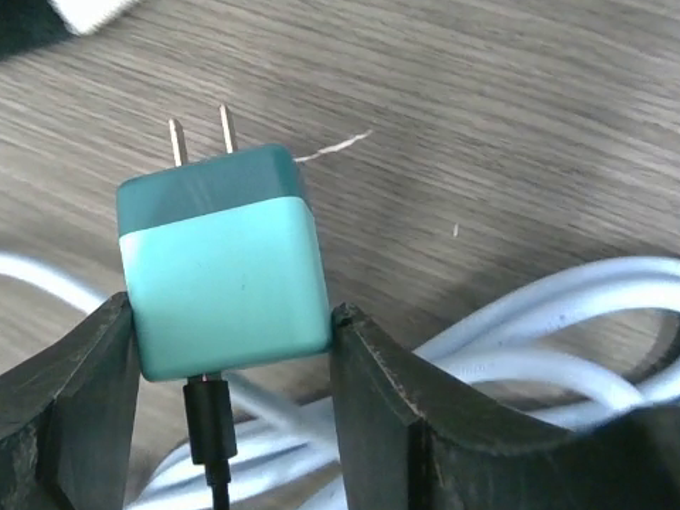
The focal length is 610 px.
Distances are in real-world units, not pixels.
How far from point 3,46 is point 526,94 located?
15.4 cm

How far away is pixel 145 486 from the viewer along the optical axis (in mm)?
184

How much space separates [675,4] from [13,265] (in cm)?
19.2

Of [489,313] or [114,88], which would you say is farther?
[114,88]

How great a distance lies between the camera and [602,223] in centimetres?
17.0

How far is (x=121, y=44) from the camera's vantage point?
0.601ft

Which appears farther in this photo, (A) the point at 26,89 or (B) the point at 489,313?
(A) the point at 26,89

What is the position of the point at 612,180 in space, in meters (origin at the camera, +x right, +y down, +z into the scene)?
(0.069, -0.019, 0.168)

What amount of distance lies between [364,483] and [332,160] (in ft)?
0.324

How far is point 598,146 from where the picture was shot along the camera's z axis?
0.168m

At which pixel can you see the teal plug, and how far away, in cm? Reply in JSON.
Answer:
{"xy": [224, 269], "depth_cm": 12.3}

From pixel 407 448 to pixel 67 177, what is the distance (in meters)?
0.157

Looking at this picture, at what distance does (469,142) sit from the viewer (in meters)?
0.172

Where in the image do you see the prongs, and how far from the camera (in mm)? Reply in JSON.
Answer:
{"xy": [228, 132], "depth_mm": 180}

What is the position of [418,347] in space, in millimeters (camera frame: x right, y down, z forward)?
(20, 24, 166)

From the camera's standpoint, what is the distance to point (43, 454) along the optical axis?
6.9 centimetres

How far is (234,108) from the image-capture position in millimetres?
180

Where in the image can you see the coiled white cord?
[577,320]

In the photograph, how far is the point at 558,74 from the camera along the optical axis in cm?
16.7
